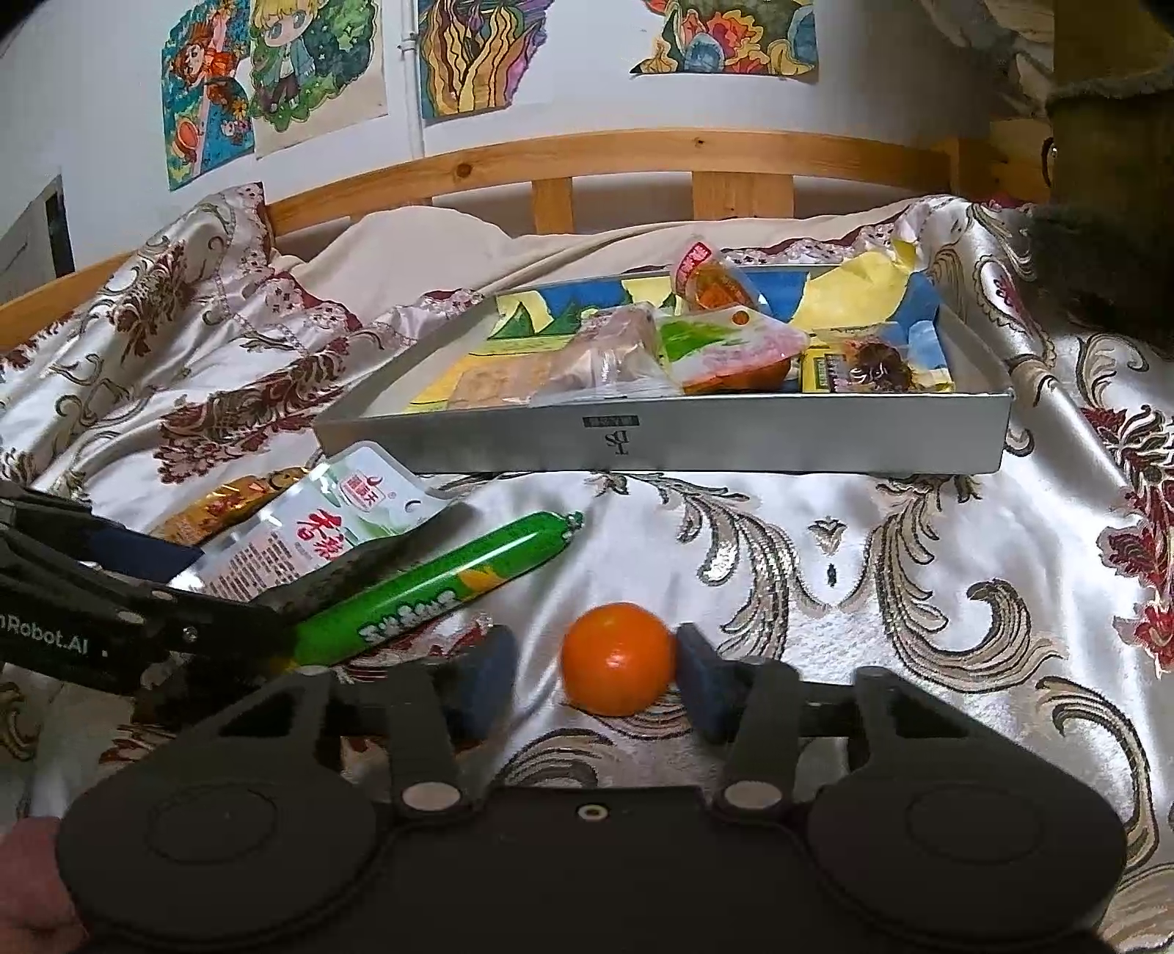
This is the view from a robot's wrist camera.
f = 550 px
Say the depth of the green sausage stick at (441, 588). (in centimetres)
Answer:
18.4 cm
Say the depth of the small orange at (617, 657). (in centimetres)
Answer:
12.8 cm
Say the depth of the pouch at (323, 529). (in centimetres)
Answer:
21.4 cm
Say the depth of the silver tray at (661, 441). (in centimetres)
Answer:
22.4 cm
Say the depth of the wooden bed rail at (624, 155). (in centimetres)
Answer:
54.1 cm
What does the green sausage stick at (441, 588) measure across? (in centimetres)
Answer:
1.9 cm
